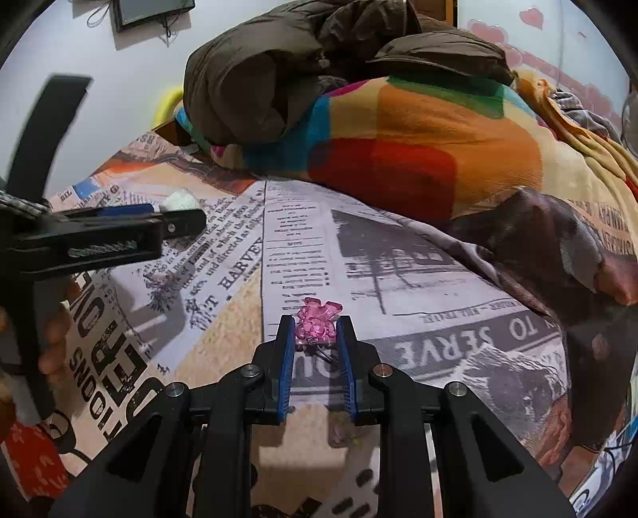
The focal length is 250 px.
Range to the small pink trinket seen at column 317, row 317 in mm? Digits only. 133
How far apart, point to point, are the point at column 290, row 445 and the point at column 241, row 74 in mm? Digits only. 272
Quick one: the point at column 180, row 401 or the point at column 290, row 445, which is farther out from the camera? point at column 290, row 445
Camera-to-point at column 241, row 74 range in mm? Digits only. 165
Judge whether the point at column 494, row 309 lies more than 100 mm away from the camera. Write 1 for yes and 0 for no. 1
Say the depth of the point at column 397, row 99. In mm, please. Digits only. 206
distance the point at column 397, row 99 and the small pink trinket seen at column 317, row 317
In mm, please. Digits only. 234
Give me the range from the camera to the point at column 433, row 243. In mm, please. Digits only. 187
